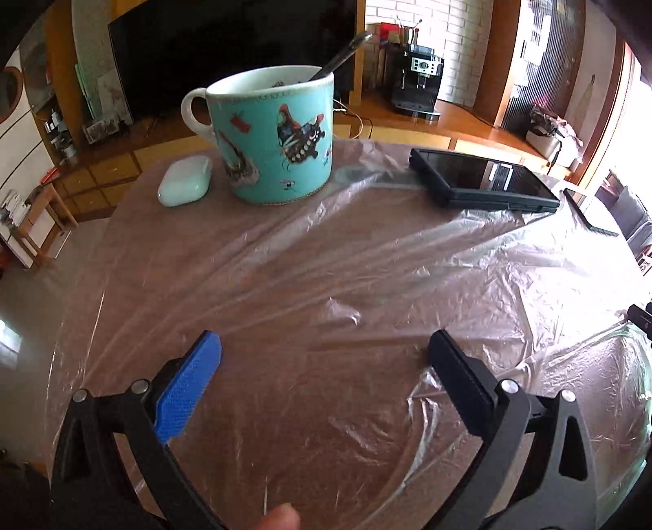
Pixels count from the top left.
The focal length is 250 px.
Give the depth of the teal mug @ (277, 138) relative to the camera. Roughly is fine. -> 12cm
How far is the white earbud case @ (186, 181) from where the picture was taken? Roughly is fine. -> 16cm
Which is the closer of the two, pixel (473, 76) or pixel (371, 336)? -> Pixel (371, 336)
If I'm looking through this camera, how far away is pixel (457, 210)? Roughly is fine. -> 16cm
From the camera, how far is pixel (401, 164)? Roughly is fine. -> 19cm
